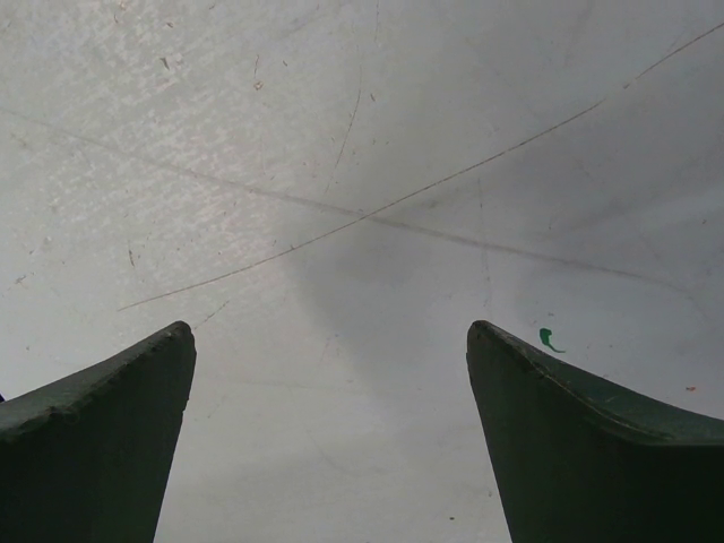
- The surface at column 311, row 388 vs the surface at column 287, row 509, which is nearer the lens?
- the surface at column 311, row 388
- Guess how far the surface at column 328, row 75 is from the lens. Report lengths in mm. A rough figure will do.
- 152 mm
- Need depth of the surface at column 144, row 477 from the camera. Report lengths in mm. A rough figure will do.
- 107 mm
